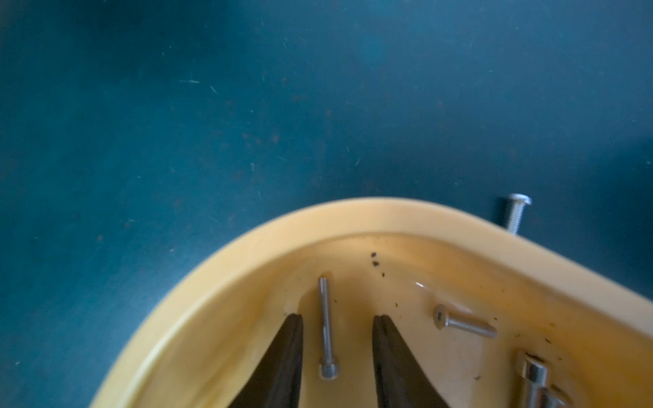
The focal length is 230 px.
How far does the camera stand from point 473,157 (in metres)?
0.113

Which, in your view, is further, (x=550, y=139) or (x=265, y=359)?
(x=550, y=139)

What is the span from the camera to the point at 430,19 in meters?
0.120

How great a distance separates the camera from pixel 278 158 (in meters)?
0.108

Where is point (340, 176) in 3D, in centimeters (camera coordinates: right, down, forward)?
(0.4, -1.0, 10.9)

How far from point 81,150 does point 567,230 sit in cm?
23.1

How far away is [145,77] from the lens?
10.9 cm

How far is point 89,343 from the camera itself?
0.315ft

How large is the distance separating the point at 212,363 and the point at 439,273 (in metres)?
0.098

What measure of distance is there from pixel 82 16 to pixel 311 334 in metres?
0.177

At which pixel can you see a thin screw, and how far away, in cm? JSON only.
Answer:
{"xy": [327, 328], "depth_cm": 9.5}

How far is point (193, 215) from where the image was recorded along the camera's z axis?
0.340 ft

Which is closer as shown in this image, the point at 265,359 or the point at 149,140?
the point at 265,359

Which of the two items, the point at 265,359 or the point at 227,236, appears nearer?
the point at 265,359

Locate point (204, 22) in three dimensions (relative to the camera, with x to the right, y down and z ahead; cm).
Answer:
(-6.4, -8.2, 11.4)

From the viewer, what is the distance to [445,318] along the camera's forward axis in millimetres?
98

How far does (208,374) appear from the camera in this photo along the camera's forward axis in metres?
0.086

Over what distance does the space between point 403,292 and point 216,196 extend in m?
0.094
